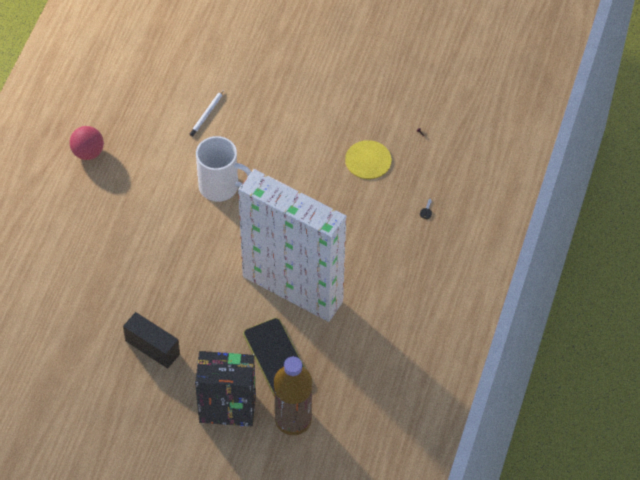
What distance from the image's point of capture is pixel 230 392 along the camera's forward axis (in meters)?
3.294

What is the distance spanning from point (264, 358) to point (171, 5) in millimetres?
857

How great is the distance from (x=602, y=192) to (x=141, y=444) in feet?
5.605

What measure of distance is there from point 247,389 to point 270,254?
0.283m

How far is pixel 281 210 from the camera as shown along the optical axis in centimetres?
329.6

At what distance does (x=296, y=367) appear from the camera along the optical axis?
3234mm

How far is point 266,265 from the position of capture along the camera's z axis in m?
3.479

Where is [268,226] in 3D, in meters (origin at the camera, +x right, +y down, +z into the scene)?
(-0.091, -0.024, 3.361)

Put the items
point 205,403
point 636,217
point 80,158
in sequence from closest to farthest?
point 205,403 < point 80,158 < point 636,217

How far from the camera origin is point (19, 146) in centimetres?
372.3

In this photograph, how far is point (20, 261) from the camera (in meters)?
3.581

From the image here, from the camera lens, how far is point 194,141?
3.733 m

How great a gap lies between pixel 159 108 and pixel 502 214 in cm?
71.4

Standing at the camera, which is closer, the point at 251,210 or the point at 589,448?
the point at 251,210

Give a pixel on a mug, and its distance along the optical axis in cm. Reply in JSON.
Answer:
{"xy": [218, 168], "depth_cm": 356.8}

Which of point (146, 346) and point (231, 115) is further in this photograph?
point (231, 115)

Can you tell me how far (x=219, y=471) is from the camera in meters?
3.352

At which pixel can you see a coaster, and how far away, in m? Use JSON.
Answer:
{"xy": [368, 159], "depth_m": 3.708}

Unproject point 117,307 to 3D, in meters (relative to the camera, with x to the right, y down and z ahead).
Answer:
(-0.376, 0.125, 3.530)
